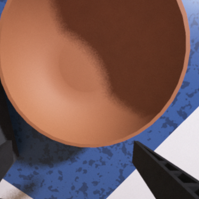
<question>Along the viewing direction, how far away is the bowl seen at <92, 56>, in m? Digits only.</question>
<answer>0.152</answer>
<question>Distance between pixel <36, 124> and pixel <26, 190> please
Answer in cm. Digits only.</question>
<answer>11.5</answer>
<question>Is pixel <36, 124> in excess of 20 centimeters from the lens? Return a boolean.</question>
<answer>false</answer>
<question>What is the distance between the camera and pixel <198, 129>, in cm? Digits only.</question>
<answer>18.8</answer>
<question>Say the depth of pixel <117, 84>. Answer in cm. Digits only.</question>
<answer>16.0</answer>
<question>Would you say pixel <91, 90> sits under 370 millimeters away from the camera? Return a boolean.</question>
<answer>true</answer>
